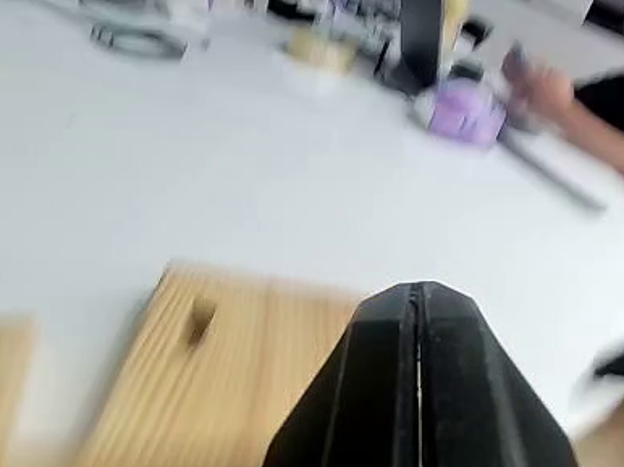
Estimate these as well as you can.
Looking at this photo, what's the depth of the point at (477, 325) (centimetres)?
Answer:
approximately 7.2cm
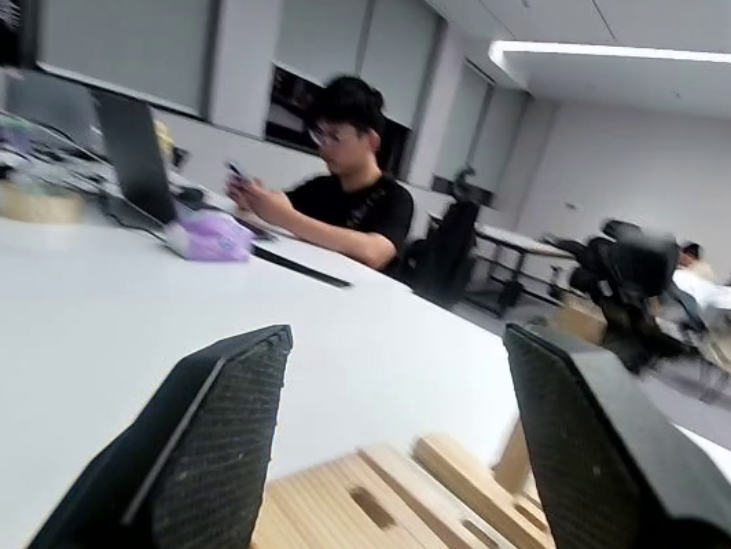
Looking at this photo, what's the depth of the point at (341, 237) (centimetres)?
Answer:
approximately 109.3cm
